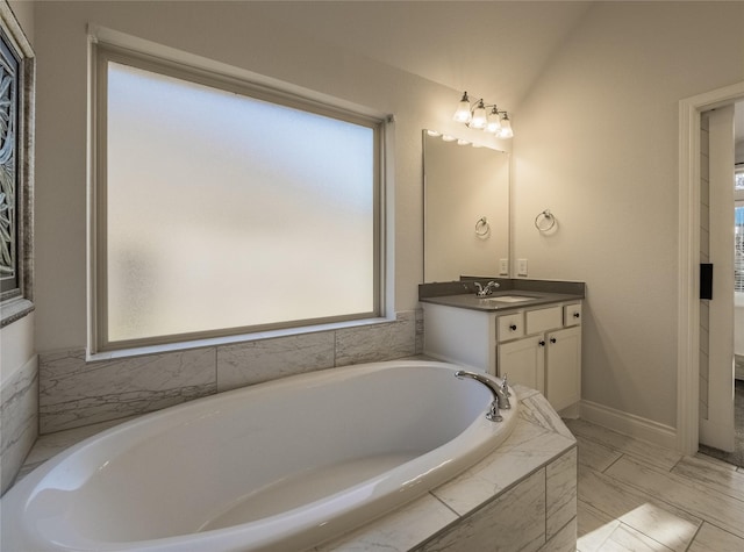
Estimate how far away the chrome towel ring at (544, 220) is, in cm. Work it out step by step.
Opposite edges: (546, 209), (546, 234)
True size ≈ 18.0 cm
Size in the image = 234 - 209 = 25 px
Focal length ≈ 340 px
Distance from the camera = focal length · true size / size in the image = 340 · 18.0 / 25 = 244.8 cm
